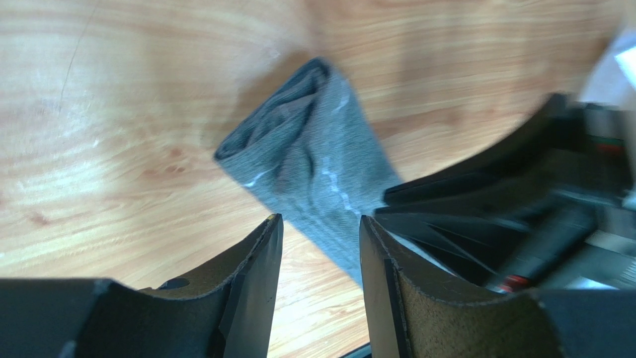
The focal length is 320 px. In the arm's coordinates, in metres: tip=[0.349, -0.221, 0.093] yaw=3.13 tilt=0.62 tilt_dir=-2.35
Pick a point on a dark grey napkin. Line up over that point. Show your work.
Dark grey napkin: pixel (301, 153)
Spot straight below the gripper: (270, 165)
Offset right in the picture: about 0.020 m
Offset up in the picture: about 0.006 m
Picture right, in the arm's axes = (cos(yaw), sin(yaw)) = (cos(3.13), sin(3.13)) = (-1.000, 0.012)
Picture up, in the arm's axes = (-sin(yaw), cos(yaw)) = (-0.012, -1.000)
Move = offset right * picture right + offset up * picture up = 0.020 * (-1.000, 0.012) + 0.006 * (-0.012, -1.000) = (-0.020, -0.006) m
New position = tip + move = (0.349, -0.221) + (-0.020, -0.006) = (0.329, -0.227) m
Length of the move = sqrt((-0.020)^2 + (-0.006)^2) = 0.021 m
Lined up before moving (within 0.02 m)? 0.021 >= 0.02, so no
